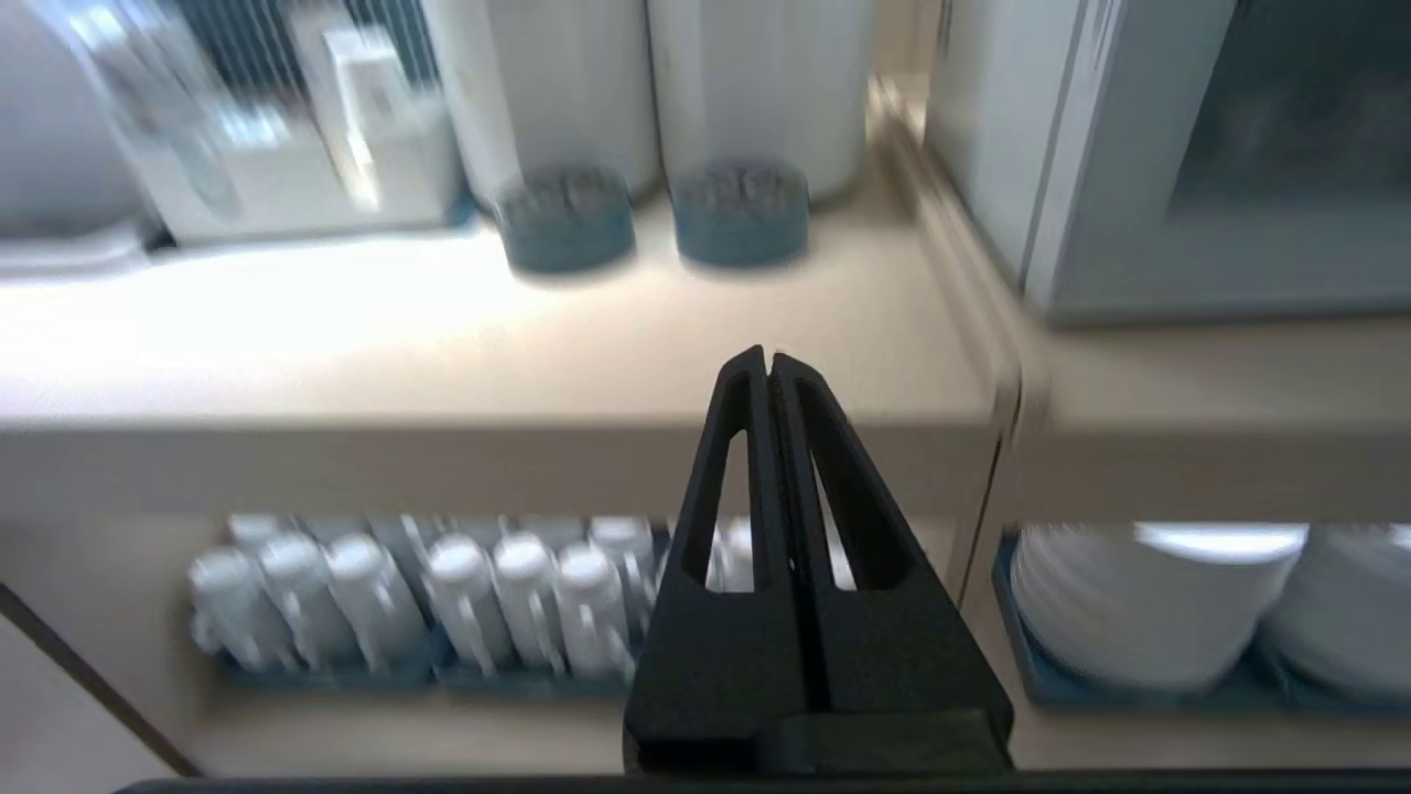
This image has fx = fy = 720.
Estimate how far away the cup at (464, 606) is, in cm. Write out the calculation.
Real size ≈ 7.3 cm
Endpoints: (435, 615), (497, 598)
Size in the image = √((497 − 435)² + (615 − 598)²) = 64 px
Depth = focal length × real size ÷ size in the image = 720 × 7.3 ÷ 64 = 82.1 cm
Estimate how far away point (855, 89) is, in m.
0.665
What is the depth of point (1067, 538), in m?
0.759
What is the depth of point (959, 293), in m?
0.509
